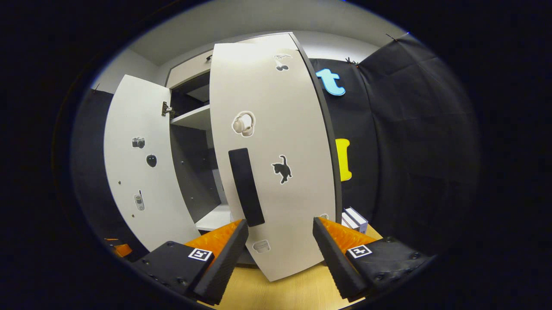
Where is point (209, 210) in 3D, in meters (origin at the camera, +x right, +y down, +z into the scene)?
(-0.301, 0.270, 0.532)

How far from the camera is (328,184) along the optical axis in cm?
33.6

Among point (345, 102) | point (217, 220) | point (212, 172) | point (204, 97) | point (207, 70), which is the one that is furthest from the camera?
point (345, 102)

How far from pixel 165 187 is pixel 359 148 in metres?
1.065

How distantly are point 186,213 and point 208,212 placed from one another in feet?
0.524

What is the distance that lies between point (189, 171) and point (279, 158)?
0.382 meters

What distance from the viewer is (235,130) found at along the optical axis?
0.304m

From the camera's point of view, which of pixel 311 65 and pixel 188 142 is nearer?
pixel 311 65

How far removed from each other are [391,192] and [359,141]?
1.699ft

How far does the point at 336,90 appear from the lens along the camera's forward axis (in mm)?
781

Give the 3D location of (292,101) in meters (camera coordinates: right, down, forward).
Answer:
(0.041, -0.160, 0.316)

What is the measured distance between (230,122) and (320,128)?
0.218 metres

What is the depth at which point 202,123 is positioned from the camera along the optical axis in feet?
1.692

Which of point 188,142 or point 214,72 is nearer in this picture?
point 214,72

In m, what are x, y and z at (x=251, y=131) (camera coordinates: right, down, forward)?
(-0.057, -0.070, 0.309)

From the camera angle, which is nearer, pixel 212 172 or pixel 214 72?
pixel 214 72

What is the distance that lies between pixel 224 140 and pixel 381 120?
1.026 meters

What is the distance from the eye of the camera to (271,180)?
0.321 m

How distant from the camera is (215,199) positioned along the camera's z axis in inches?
24.22

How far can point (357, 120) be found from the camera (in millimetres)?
816

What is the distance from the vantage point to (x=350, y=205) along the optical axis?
2.797 feet

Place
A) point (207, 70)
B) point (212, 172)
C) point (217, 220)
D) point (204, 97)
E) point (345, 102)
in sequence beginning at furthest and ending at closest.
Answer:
1. point (345, 102)
2. point (212, 172)
3. point (204, 97)
4. point (217, 220)
5. point (207, 70)

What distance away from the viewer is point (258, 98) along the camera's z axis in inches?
12.05
